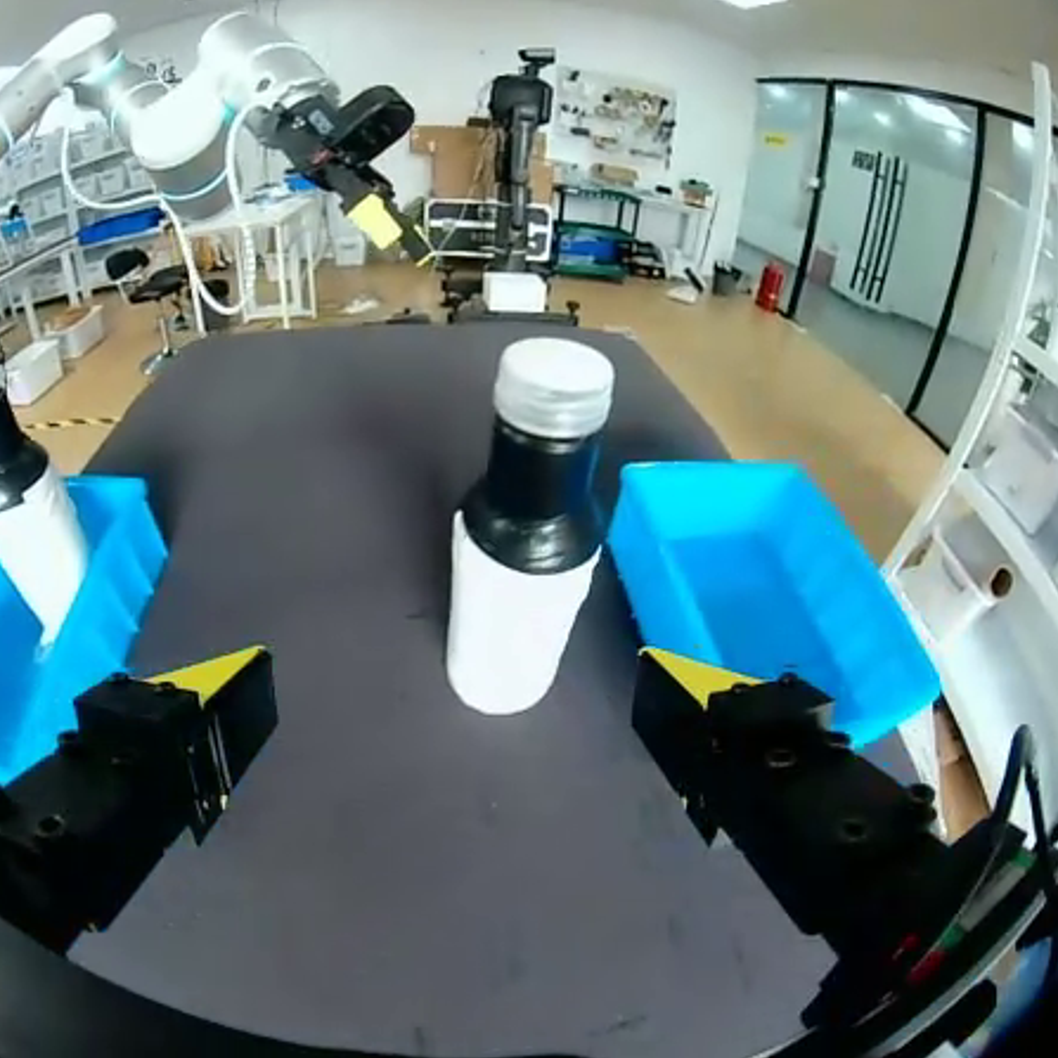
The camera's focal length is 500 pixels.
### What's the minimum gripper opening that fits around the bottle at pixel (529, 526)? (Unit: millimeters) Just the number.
59

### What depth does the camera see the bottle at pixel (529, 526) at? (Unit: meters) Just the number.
0.186

